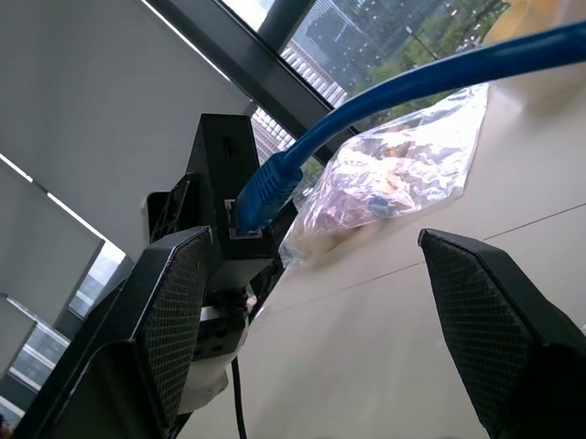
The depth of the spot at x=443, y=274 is 8.9 cm.
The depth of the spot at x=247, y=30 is 109.1 cm.
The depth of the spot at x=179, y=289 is 7.5 cm.
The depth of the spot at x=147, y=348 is 5.9 cm.
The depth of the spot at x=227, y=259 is 12.1 cm.
